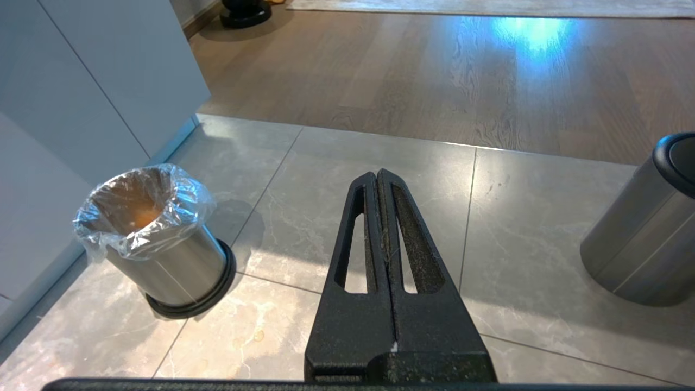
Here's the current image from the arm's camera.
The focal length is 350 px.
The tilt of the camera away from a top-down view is 41°.
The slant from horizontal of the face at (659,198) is 90°.
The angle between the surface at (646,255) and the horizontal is 87°.
